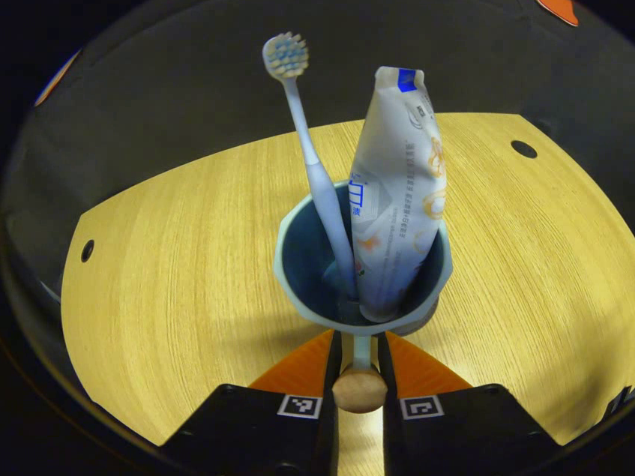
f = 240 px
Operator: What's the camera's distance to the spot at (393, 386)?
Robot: 7.3 cm.
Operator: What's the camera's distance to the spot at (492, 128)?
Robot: 32.2 cm.
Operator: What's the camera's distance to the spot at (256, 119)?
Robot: 35.2 cm.
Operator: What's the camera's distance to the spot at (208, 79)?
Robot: 25.1 cm.
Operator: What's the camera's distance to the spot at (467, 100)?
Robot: 32.9 cm.
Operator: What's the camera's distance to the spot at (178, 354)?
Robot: 21.2 cm.
